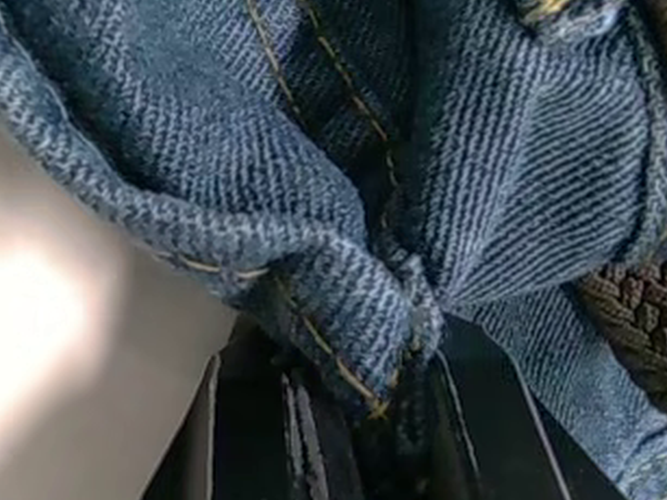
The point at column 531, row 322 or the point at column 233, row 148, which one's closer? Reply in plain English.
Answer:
From the camera's viewpoint, the closer of the point at column 233, row 148 and the point at column 531, row 322 is the point at column 233, row 148.
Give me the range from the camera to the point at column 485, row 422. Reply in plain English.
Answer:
The point at column 485, row 422 is at a depth of 2.7 inches.
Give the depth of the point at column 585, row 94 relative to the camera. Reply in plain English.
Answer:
In this image, the depth of the point at column 585, row 94 is roughly 3.1 inches.
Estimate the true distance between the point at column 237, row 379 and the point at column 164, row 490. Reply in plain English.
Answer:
Going straight from the point at column 237, row 379 to the point at column 164, row 490 covers 0.4 inches.
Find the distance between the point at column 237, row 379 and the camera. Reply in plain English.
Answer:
In this image, the depth of the point at column 237, row 379 is roughly 2.8 inches.
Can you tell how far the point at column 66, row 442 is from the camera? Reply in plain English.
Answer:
The camera is separated from the point at column 66, row 442 by 3.5 inches.
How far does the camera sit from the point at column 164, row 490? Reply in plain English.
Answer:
In this image, the depth of the point at column 164, row 490 is roughly 2.6 inches.
